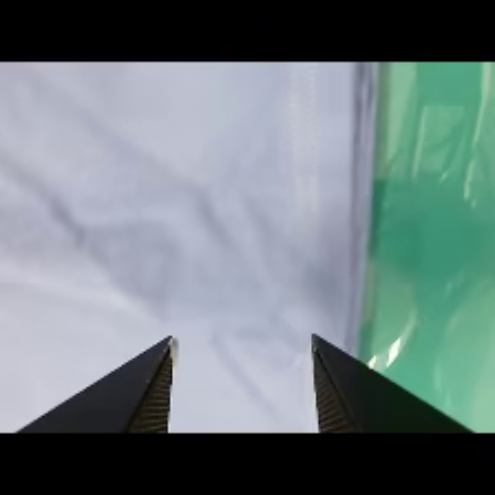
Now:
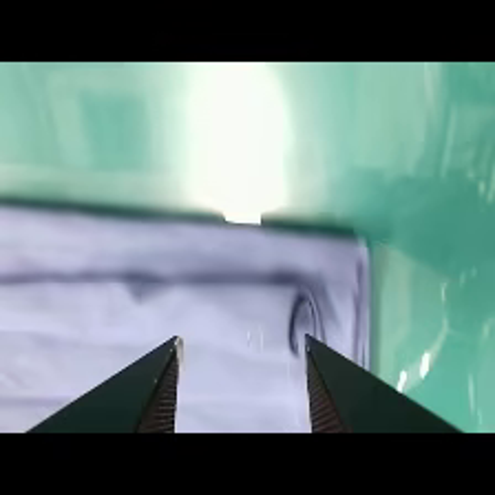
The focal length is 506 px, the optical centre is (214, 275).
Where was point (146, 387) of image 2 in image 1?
on the gripper
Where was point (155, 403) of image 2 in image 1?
on the gripper
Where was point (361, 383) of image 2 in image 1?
on the gripper
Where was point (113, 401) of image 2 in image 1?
on the gripper
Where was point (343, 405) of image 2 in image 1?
on the gripper
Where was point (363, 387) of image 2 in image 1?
on the gripper
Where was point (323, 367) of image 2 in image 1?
on the gripper
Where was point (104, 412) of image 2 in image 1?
on the gripper
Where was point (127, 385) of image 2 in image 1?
on the gripper
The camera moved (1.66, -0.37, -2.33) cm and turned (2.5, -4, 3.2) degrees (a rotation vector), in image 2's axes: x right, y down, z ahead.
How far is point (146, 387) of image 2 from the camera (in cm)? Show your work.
In image 1: it moves with the camera, so can't triangulate
Depth ≈ 12.7 cm
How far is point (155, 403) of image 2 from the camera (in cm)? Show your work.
In image 1: it moves with the camera, so can't triangulate
Depth ≈ 13.3 cm
